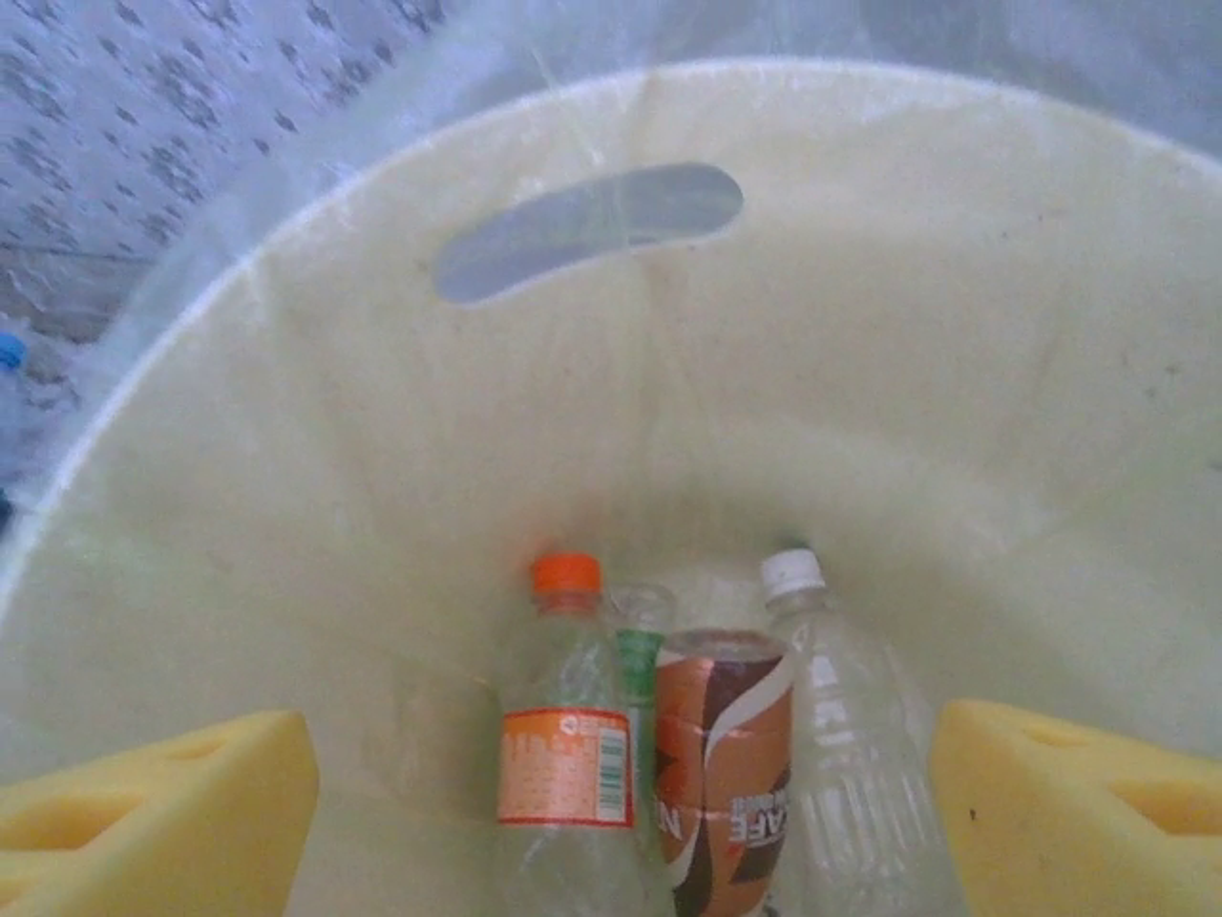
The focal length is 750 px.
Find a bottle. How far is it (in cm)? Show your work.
Position in the image: (566, 841)
Opposite edges: (503, 735), (629, 735)
Apparent size = 629 - 503 = 126 px
True size ≈ 5.0 cm
Distance = focal length × true size / apparent size = 750 × 5.0 / 126 = 29.8 cm
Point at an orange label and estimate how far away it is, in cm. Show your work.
Position in the image: (566, 755)
Opposite edges: (501, 767), (629, 767)
Apparent size = 629 - 501 = 128 px
True size ≈ 5.0 cm
Distance = focal length × true size / apparent size = 750 × 5.0 / 128 = 29.3 cm
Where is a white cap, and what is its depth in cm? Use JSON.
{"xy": [791, 572], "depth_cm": 38.0}
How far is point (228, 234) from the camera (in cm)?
16.4
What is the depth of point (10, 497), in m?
0.518
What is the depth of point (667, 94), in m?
0.179
